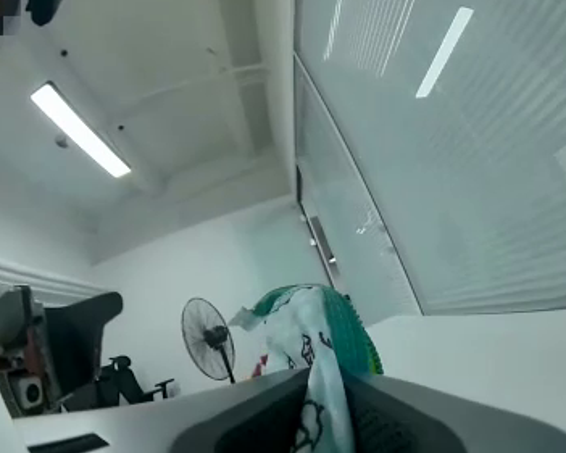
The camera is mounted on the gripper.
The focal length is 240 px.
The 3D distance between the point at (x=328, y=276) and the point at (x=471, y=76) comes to 261.5 cm.
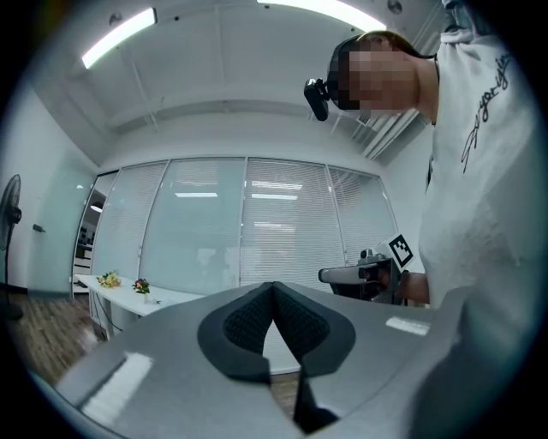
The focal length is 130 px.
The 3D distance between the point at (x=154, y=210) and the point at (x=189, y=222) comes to 52.2 cm.
